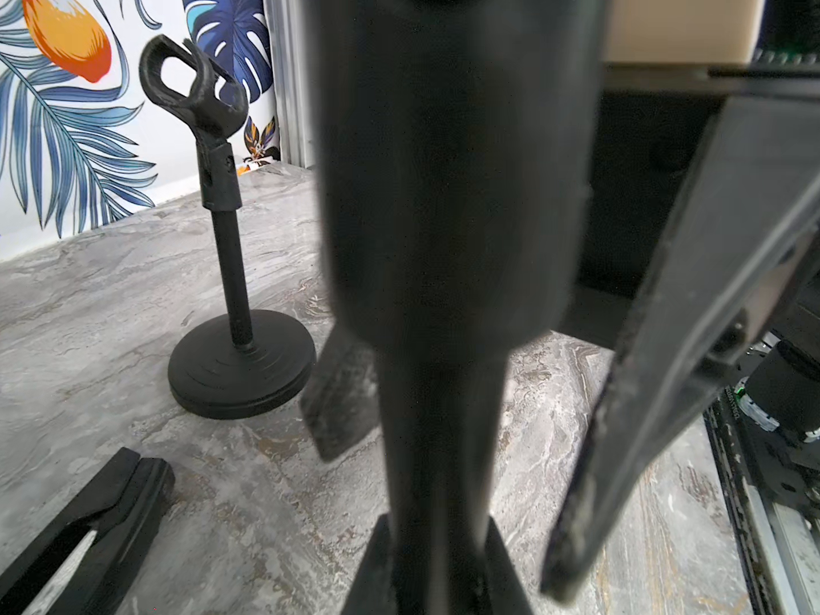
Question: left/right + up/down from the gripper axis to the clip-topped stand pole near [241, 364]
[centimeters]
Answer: Left by 16.6 centimeters / down by 8.6 centimeters.

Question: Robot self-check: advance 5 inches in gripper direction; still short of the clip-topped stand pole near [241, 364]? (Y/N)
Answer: Y.

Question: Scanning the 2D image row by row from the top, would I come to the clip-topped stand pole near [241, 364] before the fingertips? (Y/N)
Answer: Y.

